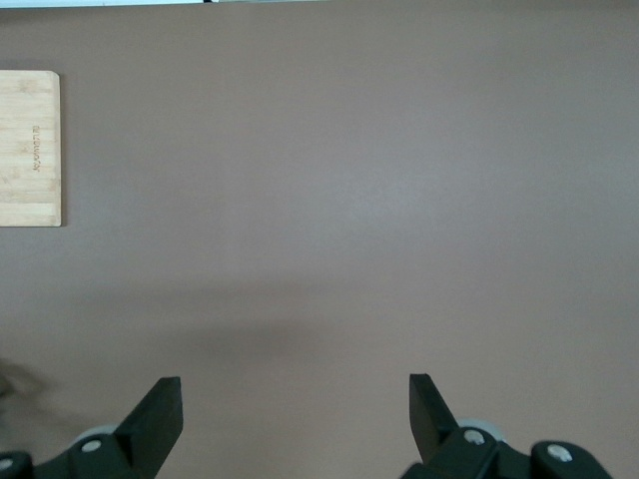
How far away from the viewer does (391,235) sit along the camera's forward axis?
60.8cm

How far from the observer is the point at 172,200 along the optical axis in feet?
1.999

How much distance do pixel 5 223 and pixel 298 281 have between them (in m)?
0.467

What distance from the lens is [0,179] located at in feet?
1.953

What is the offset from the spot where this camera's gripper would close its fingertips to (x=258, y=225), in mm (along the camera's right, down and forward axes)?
(-90, -85, 446)

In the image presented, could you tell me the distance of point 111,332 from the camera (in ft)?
2.025

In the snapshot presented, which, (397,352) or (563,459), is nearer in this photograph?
(563,459)

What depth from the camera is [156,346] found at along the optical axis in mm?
617

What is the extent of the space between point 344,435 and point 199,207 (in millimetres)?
434

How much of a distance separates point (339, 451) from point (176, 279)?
1.253 ft

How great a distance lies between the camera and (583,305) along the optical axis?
0.610m

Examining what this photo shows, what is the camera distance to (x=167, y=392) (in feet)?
0.447

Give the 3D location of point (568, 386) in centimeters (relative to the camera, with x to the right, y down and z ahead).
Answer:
(39.6, 23.4, 61.4)

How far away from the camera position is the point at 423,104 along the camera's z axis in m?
0.601

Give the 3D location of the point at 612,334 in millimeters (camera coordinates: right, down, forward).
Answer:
(464, 150, 611)

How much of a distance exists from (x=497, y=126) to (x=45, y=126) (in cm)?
70.5

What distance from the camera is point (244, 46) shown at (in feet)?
1.970

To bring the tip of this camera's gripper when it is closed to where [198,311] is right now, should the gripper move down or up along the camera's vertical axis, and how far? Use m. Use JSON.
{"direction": "down", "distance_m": 0.053}

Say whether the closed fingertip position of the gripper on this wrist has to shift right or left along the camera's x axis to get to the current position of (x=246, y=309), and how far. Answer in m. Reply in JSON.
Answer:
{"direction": "left", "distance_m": 0.110}

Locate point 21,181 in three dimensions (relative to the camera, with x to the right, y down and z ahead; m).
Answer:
(-0.468, -0.093, 0.595)

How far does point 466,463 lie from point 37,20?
80.6 centimetres

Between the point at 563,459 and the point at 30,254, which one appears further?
the point at 30,254

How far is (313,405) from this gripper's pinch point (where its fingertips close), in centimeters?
49.9

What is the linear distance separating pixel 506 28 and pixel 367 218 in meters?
0.366
